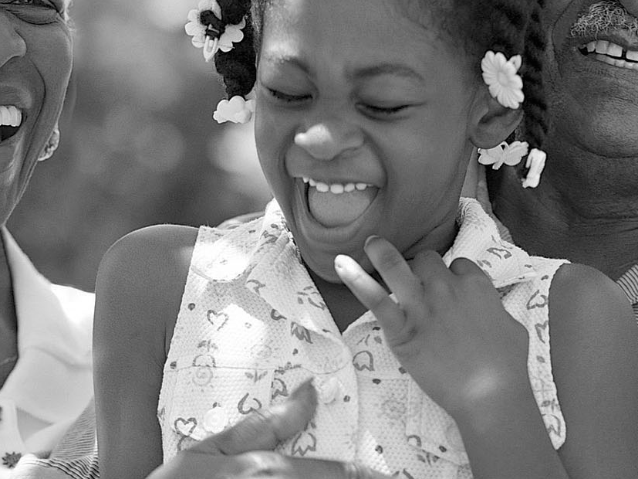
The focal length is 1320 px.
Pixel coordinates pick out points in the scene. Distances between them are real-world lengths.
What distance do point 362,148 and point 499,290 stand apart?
0.39 metres

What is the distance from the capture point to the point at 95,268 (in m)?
7.42

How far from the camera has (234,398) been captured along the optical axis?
2.32m

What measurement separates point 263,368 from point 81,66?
5574mm

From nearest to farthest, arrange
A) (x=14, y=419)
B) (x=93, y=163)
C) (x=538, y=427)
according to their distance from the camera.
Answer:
(x=538, y=427) → (x=14, y=419) → (x=93, y=163)

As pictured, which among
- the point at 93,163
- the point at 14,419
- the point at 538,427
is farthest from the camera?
the point at 93,163

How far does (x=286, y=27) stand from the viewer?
2.22 meters

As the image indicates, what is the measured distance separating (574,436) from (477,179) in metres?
1.15

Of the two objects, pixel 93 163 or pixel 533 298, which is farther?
pixel 93 163

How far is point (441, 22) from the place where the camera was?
221 cm

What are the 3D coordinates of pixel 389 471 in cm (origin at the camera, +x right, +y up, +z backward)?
(12, -39, -224)

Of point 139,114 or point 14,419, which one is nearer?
point 14,419

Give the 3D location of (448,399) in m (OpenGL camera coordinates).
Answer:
(0.21, -0.26, -2.15)

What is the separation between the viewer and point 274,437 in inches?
88.3

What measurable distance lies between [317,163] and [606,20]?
1.11 meters

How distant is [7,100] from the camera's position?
3022 millimetres

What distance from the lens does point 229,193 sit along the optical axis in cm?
778

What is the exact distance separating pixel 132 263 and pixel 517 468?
809 millimetres

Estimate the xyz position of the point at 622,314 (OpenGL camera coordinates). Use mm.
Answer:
(530, -131, -2320)

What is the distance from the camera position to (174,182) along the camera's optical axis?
779 centimetres

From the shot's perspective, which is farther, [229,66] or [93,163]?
[93,163]

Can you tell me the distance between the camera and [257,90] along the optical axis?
2.34 m

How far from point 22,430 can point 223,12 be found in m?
1.19
